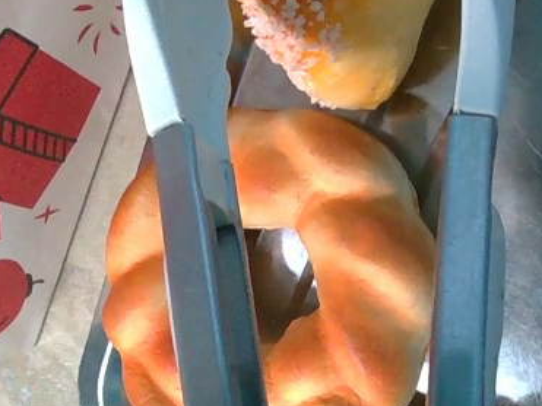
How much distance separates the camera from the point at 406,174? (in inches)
5.9 inches
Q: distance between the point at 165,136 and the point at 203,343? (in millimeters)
32 millimeters
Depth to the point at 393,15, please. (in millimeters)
124 millimeters
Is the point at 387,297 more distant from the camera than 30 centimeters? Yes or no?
No
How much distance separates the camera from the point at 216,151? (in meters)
0.095 meters
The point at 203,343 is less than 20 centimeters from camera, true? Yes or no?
Yes
